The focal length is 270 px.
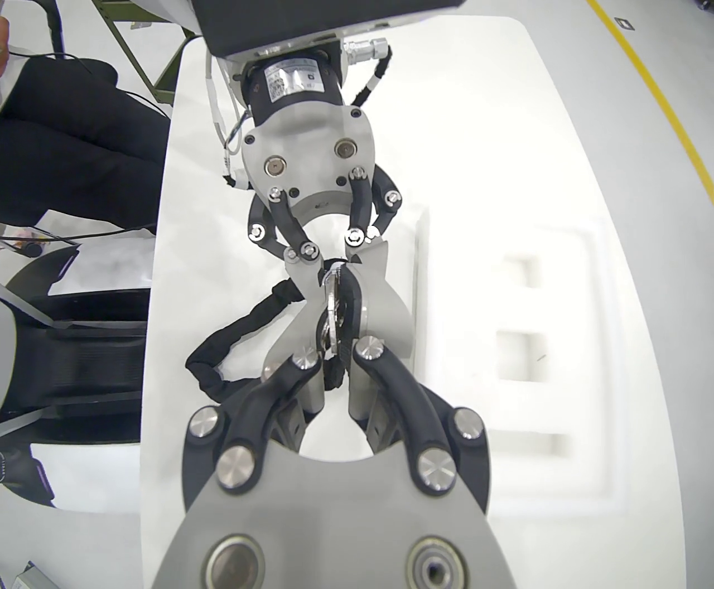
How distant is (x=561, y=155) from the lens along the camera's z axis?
0.354 m

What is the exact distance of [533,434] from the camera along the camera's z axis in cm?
24.7

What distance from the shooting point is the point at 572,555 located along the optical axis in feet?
0.789

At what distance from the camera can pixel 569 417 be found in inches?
9.70

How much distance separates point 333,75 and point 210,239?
0.254 m

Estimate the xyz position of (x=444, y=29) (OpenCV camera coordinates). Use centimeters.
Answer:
(16.8, -43.2, 41.2)

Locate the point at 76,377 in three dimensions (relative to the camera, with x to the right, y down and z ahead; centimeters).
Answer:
(-58.5, 19.8, 55.1)

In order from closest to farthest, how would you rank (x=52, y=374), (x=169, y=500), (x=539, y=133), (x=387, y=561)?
(x=387, y=561)
(x=169, y=500)
(x=539, y=133)
(x=52, y=374)

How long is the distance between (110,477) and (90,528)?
1.801ft

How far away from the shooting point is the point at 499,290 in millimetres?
276

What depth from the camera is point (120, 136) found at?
0.522 m

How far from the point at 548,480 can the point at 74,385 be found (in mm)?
839

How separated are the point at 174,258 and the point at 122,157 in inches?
15.05

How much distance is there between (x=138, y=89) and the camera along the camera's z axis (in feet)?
3.716

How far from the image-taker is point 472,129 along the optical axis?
1.199 ft

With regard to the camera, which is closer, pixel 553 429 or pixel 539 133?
pixel 553 429

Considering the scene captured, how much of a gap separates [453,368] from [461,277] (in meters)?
0.093

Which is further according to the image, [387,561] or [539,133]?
[539,133]

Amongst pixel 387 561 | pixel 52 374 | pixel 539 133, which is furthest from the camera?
pixel 52 374

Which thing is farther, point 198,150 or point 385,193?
point 198,150

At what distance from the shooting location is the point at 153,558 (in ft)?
0.831

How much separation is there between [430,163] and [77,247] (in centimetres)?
77.8

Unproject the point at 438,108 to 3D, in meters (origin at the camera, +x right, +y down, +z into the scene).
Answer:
(0.137, -0.261, 0.375)
